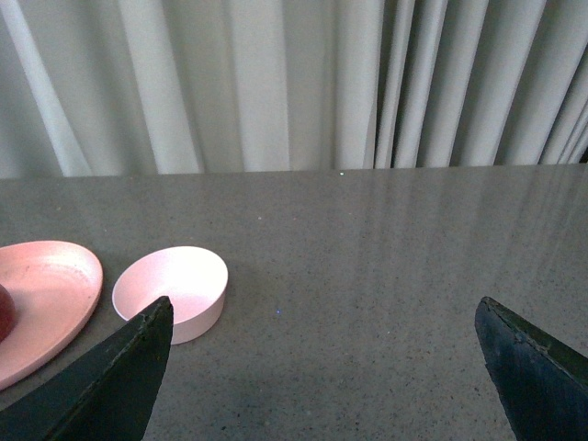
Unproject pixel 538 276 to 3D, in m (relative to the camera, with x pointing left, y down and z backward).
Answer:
(-0.303, 0.063, -0.450)

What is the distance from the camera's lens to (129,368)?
7.7 centimetres

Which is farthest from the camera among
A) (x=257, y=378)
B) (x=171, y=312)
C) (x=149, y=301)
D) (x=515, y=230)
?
(x=515, y=230)

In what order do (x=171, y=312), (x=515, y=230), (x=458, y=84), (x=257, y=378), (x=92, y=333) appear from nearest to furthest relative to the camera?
(x=171, y=312), (x=257, y=378), (x=92, y=333), (x=515, y=230), (x=458, y=84)

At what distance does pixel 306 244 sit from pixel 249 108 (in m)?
0.289

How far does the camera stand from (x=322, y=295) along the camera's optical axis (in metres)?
0.424

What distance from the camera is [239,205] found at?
24.08 inches

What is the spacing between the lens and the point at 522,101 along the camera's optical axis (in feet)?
2.143

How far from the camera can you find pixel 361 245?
50.8 centimetres

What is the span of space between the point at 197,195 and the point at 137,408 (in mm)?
589

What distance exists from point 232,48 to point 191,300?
419mm

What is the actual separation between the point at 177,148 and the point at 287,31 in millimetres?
292

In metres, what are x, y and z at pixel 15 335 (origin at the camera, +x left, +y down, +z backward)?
(0.289, 0.115, -0.375)

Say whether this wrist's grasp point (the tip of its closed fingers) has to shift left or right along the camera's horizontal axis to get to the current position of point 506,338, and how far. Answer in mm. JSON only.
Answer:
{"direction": "right", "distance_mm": 43}

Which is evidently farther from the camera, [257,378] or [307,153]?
[307,153]

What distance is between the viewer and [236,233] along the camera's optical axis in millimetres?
537

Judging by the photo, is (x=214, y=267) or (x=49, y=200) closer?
(x=214, y=267)

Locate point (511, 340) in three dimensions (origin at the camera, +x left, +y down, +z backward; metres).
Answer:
(-0.051, 0.027, -0.085)

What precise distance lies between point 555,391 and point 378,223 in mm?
491

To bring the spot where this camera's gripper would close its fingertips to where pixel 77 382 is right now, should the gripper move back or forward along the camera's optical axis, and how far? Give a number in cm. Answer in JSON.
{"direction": "back", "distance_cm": 3.3}

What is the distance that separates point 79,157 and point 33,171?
4.72 inches

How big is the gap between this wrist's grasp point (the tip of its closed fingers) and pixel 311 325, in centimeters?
29.9

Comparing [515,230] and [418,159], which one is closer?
[515,230]

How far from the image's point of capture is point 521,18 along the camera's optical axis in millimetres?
554

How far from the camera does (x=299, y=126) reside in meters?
0.664

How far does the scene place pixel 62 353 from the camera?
0.359 m

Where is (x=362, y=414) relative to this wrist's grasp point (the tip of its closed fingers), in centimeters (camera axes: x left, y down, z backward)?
(-4.9, 13.6, -20.4)
